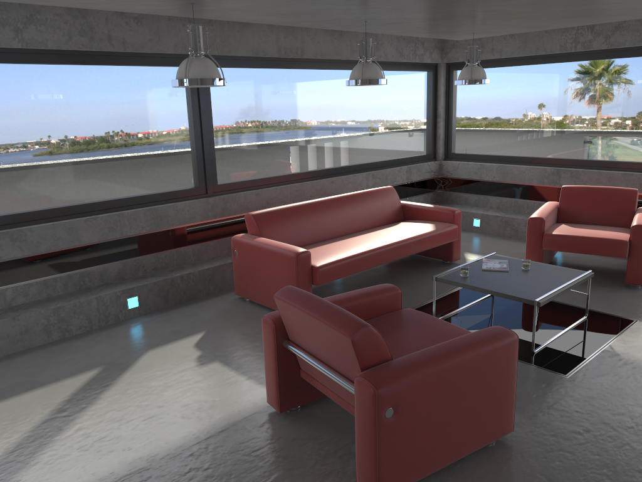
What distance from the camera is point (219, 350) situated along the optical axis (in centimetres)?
455

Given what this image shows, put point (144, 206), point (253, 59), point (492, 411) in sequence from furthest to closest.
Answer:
point (253, 59) > point (144, 206) > point (492, 411)

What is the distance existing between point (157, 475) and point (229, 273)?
3127mm

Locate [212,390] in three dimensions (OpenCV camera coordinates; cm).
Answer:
(-77, 105, 392)

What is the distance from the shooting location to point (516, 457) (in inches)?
121

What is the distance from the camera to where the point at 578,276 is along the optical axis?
4717mm

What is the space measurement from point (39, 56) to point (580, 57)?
6.28 metres

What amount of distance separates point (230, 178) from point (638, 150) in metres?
5.04

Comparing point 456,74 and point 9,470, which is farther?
point 456,74

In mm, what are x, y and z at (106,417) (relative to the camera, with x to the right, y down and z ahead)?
(-1390, 1146, 3610)

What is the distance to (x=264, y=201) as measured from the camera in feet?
21.6

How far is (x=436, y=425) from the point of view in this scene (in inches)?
111

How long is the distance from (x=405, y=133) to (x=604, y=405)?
219 inches

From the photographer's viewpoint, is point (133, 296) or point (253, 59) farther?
point (253, 59)

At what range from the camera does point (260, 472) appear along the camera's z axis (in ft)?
9.92

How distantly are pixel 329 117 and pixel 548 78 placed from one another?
10.0ft

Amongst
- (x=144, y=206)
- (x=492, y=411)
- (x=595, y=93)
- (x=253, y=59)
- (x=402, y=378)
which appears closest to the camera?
(x=402, y=378)

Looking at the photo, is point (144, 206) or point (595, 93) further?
point (595, 93)

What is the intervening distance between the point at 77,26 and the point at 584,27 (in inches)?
230

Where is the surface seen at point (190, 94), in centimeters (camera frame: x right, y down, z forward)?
(-136, -153, 582)

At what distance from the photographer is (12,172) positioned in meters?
4.83

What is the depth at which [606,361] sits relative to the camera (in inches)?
163

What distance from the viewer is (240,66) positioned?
618 centimetres
